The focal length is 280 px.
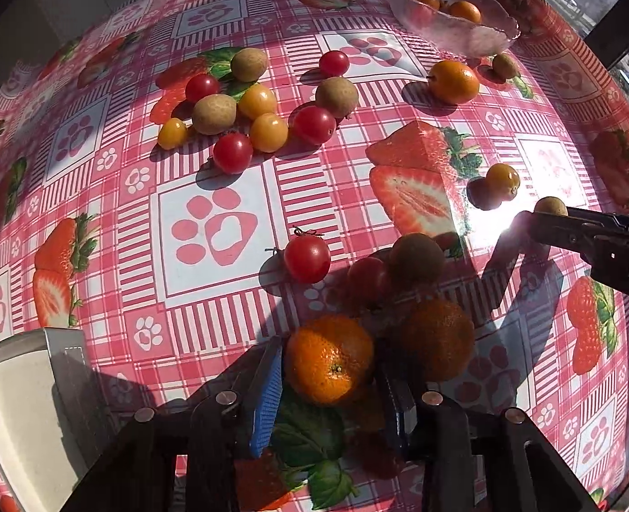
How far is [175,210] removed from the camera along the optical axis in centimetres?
14.6

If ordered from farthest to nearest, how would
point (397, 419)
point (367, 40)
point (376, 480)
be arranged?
point (367, 40) → point (376, 480) → point (397, 419)

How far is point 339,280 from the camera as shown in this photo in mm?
139

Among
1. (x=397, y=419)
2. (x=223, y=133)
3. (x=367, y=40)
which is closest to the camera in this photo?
(x=397, y=419)

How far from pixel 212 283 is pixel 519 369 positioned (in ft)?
0.610

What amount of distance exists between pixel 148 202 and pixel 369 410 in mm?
169

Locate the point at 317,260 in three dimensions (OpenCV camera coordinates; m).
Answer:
(0.001, 0.002, 0.124)

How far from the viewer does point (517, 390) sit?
0.124m

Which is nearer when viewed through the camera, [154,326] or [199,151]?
[154,326]

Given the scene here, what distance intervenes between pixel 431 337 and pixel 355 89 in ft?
0.457

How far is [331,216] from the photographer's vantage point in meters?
0.146

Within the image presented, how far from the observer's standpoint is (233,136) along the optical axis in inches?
5.27

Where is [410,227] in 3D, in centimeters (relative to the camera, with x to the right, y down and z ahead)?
(5.2, -1.6, 14.5)

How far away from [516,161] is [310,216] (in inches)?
6.29

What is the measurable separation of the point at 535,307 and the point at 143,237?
0.247 m

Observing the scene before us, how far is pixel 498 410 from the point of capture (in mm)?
121

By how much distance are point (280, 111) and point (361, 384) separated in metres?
0.160

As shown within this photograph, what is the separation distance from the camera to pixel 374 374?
4.06 inches

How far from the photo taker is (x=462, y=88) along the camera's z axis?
0.143 metres

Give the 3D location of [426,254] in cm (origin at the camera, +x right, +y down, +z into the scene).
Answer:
(5.1, -0.1, 12.0)

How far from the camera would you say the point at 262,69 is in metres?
0.156

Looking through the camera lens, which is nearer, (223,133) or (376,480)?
(376,480)

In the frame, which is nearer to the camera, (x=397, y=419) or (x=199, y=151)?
(x=397, y=419)
